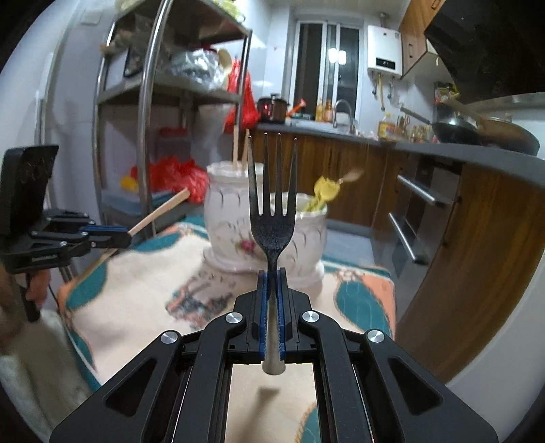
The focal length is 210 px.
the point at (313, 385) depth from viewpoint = 6.0 inches
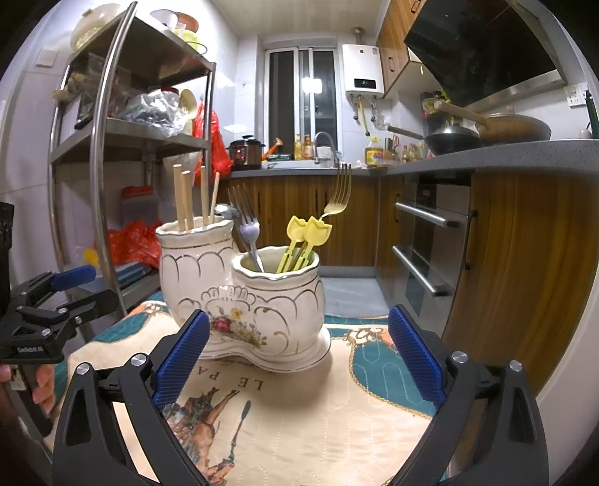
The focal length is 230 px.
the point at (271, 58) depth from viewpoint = 72.5 inches
